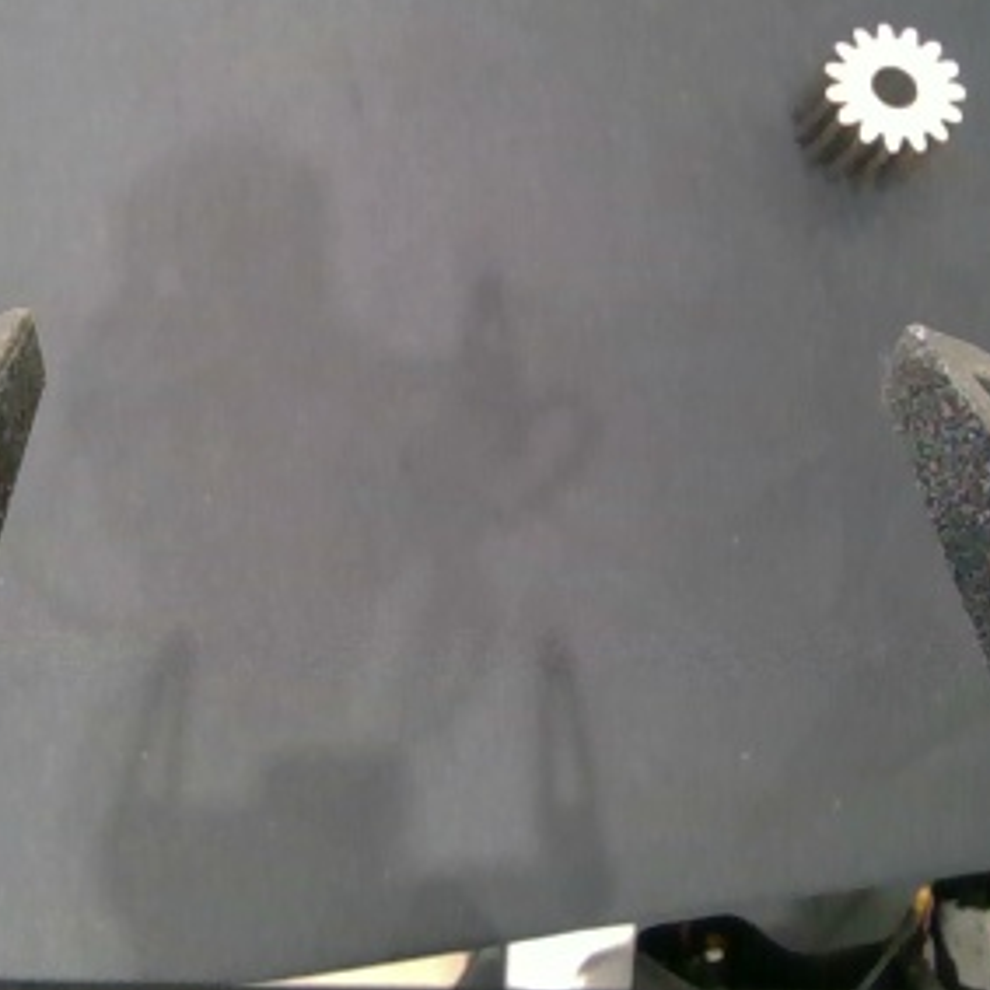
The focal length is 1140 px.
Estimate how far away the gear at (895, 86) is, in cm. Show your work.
Physical size: about 4.6 cm
Endpoints: (847, 174), (922, 39)
Size in pixels = sqrt((922 - 847)^2 + (174 - 39)^2) = 154 px
Distance from the camera = focal length * physical size / size in pixels = 1140 * 4.6 / 154 = 34.1 cm
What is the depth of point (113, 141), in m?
0.353
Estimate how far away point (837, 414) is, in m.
0.342
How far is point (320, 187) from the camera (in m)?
0.353
